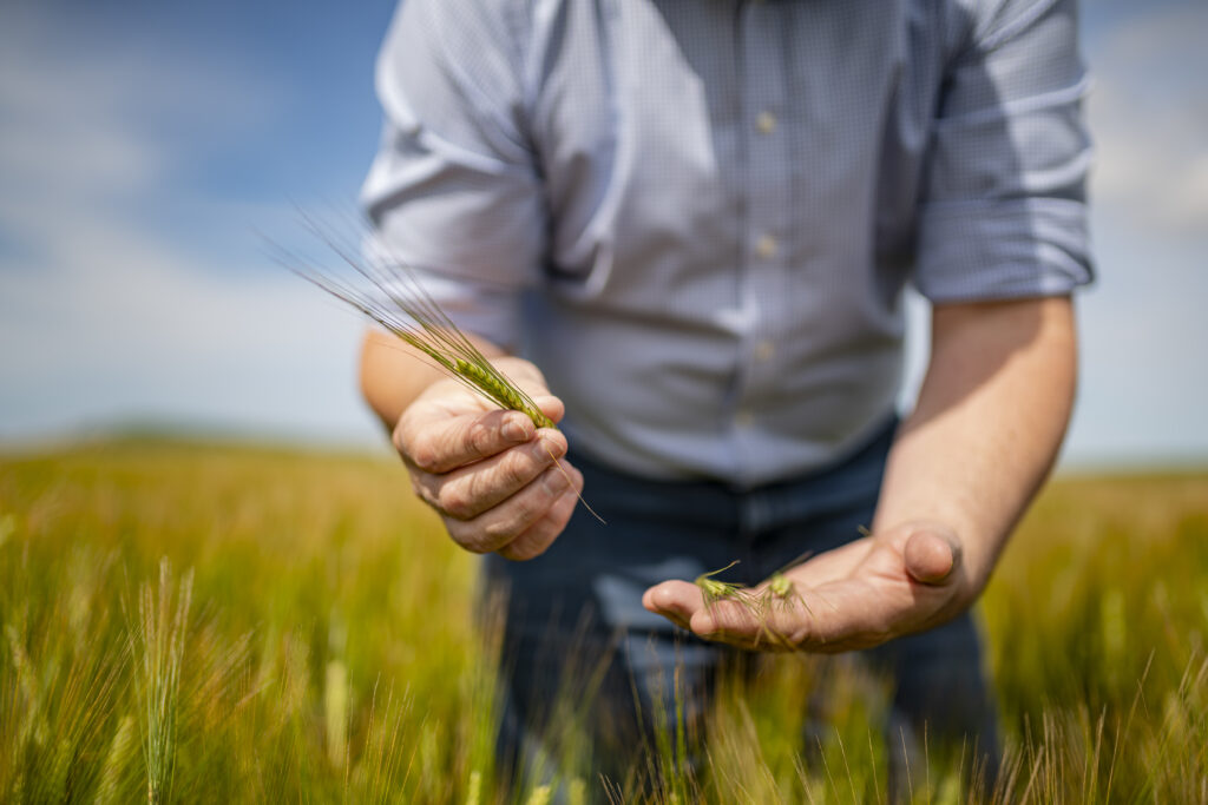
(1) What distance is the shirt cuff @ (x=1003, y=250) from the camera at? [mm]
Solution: 659
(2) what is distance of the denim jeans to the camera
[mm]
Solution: 705
